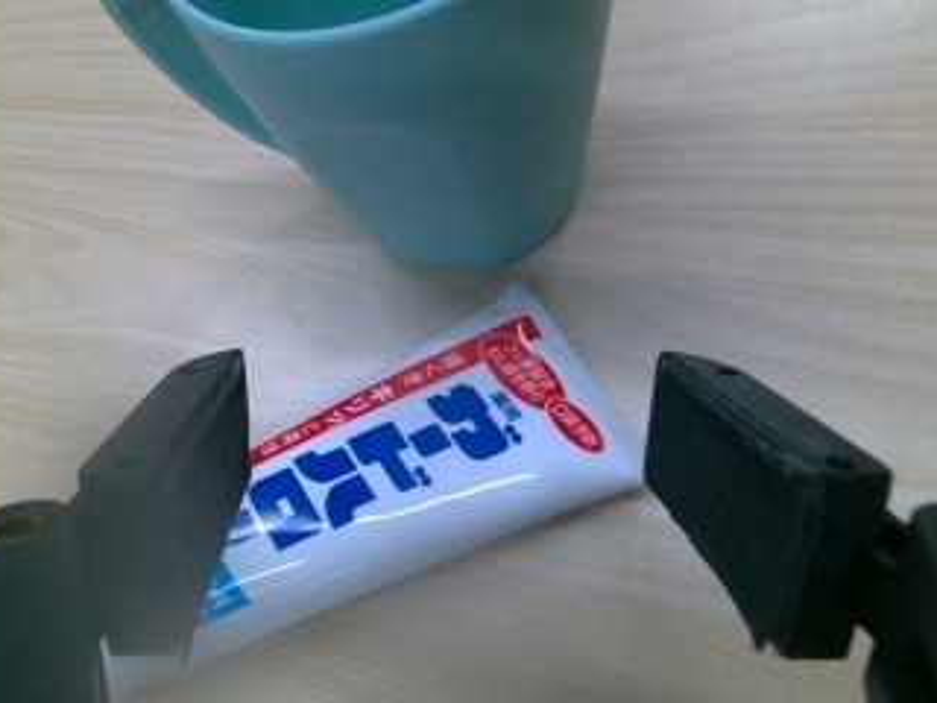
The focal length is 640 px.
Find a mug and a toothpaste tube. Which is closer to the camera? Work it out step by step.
Mug: at (420, 98), depth ~ 11.0 cm
Toothpaste tube: at (475, 443), depth ~ 15.0 cm
Depths: 11.0 < 15.0
Answer: mug
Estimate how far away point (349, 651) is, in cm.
16.2
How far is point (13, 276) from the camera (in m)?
0.24
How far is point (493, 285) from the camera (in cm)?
18.5
